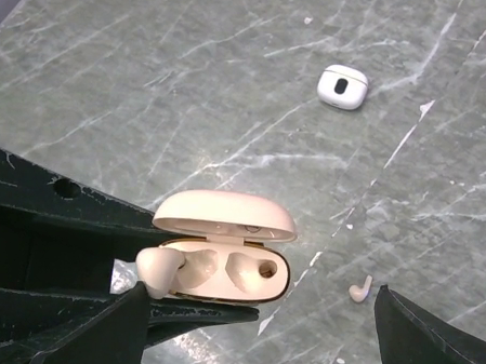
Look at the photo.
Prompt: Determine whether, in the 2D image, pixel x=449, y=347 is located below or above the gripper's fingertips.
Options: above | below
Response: below

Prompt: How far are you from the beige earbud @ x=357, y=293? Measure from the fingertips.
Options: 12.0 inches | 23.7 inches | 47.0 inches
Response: 12.0 inches

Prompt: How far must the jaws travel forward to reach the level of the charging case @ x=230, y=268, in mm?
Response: 17 millimeters.

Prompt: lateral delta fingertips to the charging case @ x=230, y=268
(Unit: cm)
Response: Left 1.2 centimeters.

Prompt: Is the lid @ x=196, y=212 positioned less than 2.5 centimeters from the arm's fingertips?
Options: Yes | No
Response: No

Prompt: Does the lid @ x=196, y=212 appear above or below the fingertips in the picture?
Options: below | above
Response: above

